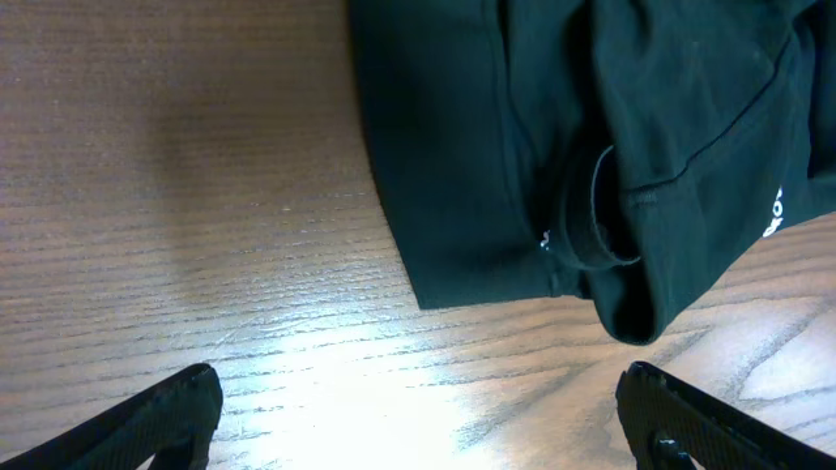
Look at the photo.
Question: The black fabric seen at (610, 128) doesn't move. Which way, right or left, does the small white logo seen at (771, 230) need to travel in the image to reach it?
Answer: left

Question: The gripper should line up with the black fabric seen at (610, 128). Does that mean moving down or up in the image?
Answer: up

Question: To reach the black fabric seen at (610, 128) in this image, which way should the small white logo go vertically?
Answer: up

